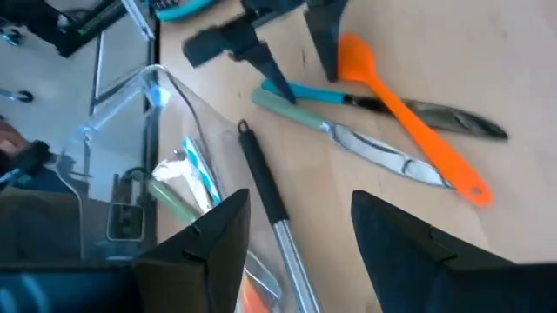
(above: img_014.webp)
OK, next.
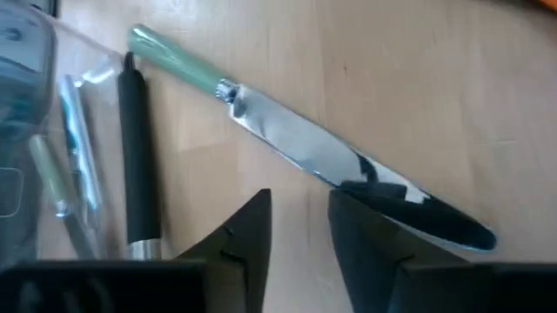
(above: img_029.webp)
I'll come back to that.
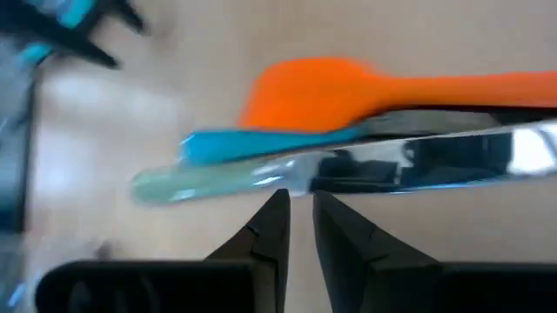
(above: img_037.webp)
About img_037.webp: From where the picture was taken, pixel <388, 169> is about 4 in away.
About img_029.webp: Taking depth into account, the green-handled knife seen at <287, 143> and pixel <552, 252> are 4 in apart.
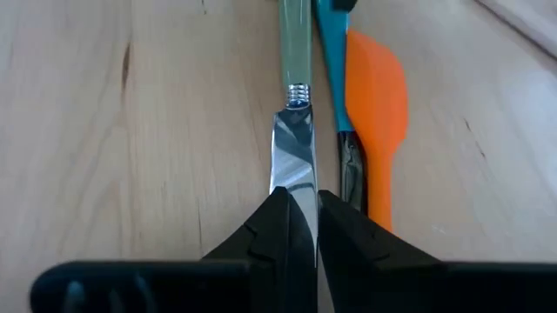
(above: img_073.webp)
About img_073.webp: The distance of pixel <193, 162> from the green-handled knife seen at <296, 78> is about 2 in.
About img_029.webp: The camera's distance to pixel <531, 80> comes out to 3 in.
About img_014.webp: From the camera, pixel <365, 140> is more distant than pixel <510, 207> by 2 in.
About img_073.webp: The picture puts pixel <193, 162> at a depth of 4 in.
